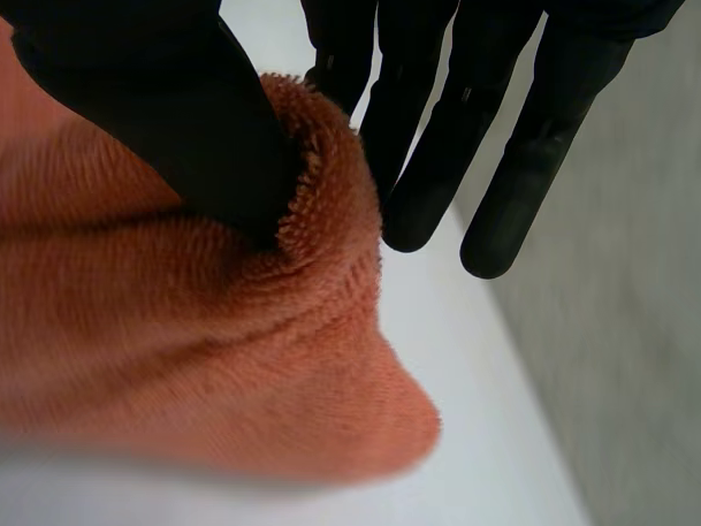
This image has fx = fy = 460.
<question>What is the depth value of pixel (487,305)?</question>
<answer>61.2cm</answer>
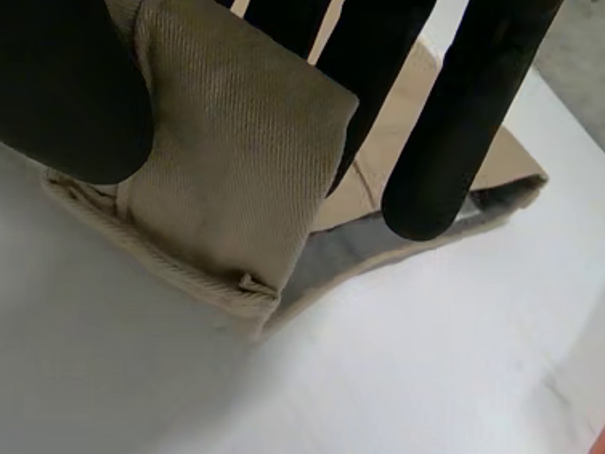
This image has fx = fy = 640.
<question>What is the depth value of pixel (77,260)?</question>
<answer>19.1cm</answer>
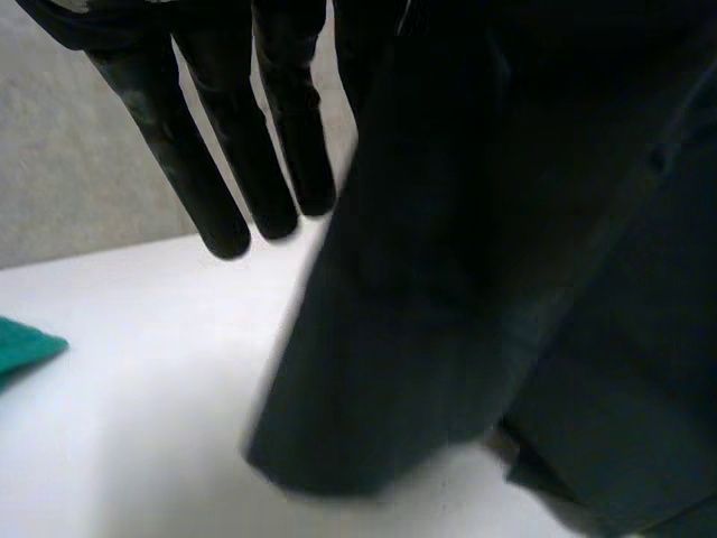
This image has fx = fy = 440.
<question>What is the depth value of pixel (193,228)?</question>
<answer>64.5cm</answer>
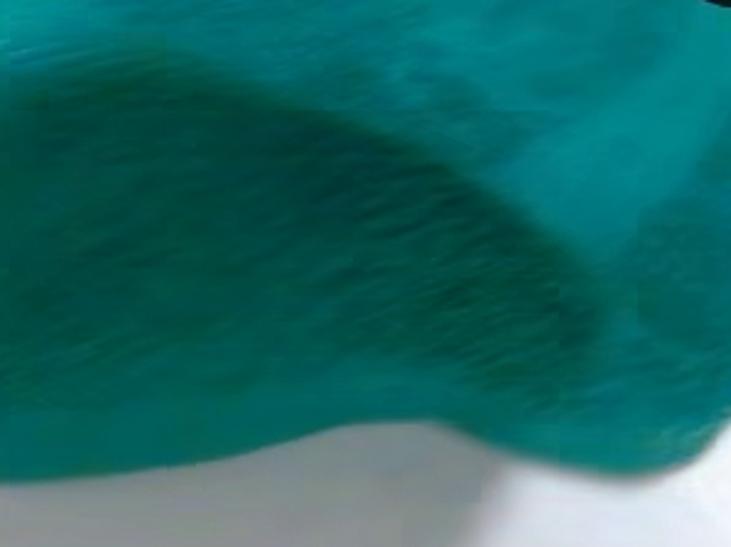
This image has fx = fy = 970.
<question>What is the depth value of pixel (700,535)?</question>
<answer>19.8cm</answer>
